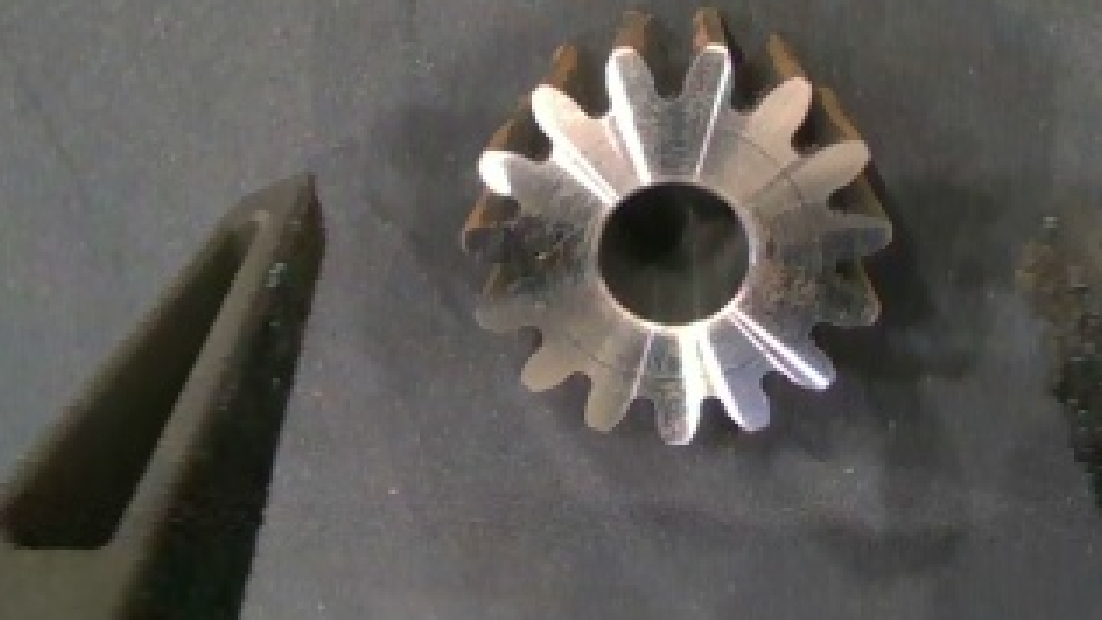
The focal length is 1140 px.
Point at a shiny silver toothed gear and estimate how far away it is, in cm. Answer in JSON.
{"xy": [774, 155], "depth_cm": 11.0}
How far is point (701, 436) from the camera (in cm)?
14.6
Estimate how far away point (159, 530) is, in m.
0.08
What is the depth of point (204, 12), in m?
0.13
